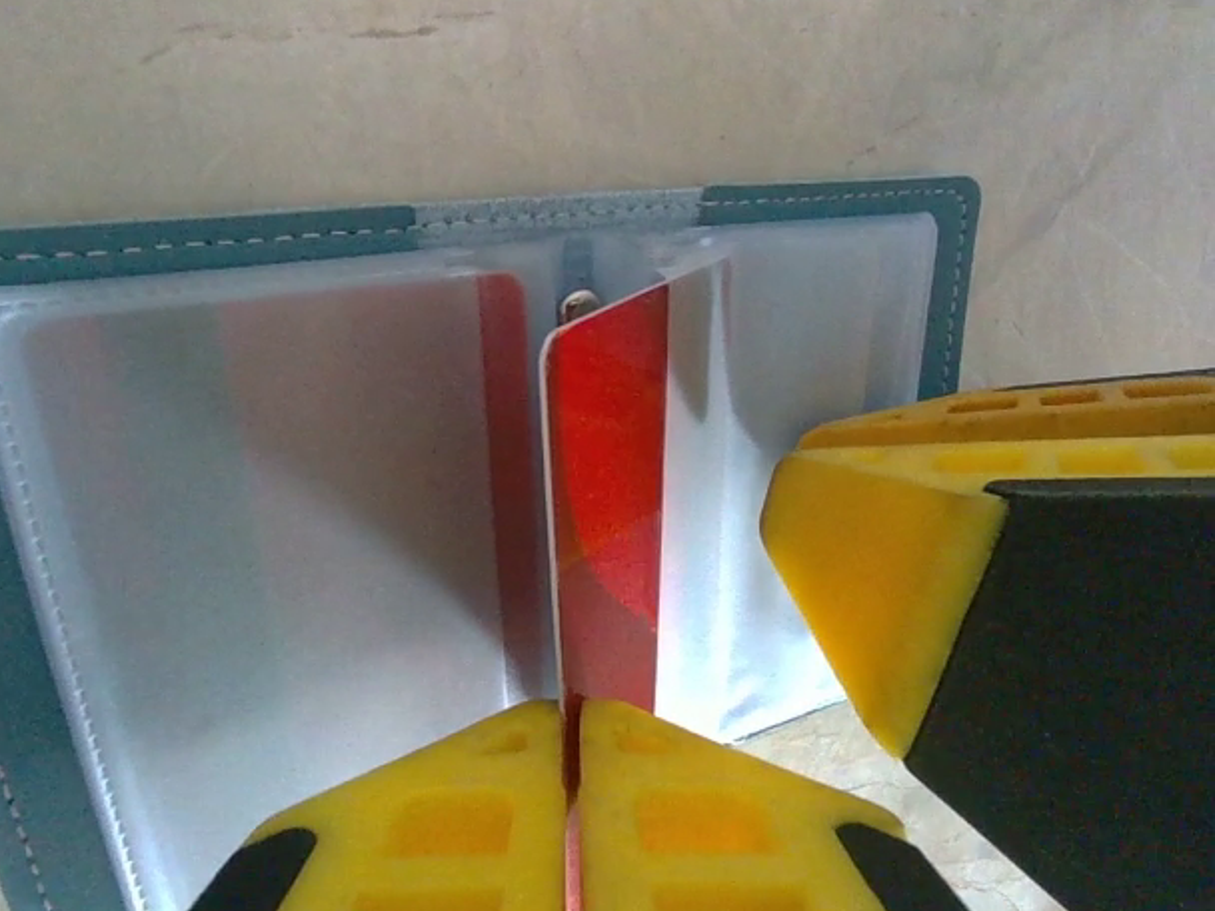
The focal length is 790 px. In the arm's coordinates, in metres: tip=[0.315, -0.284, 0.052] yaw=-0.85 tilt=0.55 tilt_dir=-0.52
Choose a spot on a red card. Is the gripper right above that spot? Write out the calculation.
Red card: pixel (606, 508)
Going straight down, the gripper lands at: (472, 638)
Gap right in the picture ≈ 0.014 m
Gap up in the picture ≈ 0.022 m
Picture right, in the arm's axes = (cos(yaw), sin(yaw)) = (cos(-0.85), sin(-0.85)) = (0.660, -0.751)
Picture up, in the arm's axes = (-sin(yaw), cos(yaw)) = (0.751, 0.660)
Move = gap right × picture right + gap up × picture up = 0.014 × (0.660, -0.751) + 0.022 × (0.751, 0.660) = (0.026, 0.004) m
Goal = tip + move = (0.315, -0.284) + (0.026, 0.004) = (0.341, -0.280) m
Distance to move = √(0.026² + 0.004²) = 0.026 m
Lined up (within 0.02 m)? 0.026 ≥ 0.02, so no
